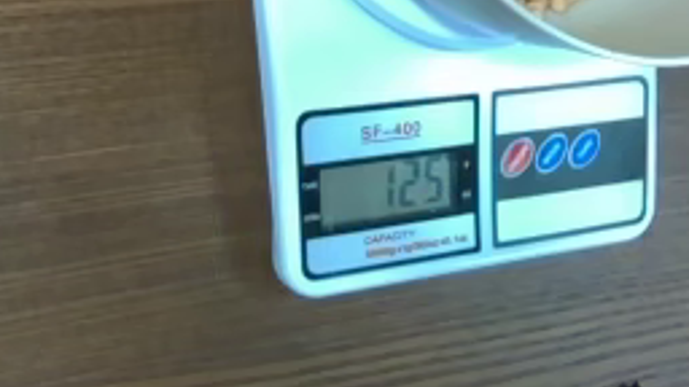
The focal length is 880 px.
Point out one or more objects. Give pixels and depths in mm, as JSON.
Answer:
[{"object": "scale", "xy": [469, 186], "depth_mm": 308}]

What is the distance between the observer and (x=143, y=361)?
11.01 inches

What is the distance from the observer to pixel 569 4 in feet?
0.925

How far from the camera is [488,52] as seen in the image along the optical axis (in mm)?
301

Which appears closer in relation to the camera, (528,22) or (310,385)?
(528,22)

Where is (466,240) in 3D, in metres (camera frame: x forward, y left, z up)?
(0.312, -0.040, -0.016)

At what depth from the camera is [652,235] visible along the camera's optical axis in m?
0.368

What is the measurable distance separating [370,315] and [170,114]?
10.0 cm

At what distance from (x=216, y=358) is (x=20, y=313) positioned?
6.6 centimetres

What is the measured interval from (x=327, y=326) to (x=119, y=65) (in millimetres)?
114

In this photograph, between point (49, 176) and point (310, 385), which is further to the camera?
point (310, 385)

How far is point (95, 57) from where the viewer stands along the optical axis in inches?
10.48

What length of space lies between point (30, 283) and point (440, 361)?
5.85 inches

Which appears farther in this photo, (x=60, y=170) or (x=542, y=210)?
(x=542, y=210)

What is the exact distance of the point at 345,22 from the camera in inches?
10.94

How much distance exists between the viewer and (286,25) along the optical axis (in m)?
0.270

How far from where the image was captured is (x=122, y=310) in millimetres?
275

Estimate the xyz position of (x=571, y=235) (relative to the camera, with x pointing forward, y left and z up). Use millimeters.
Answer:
(331, -80, -14)
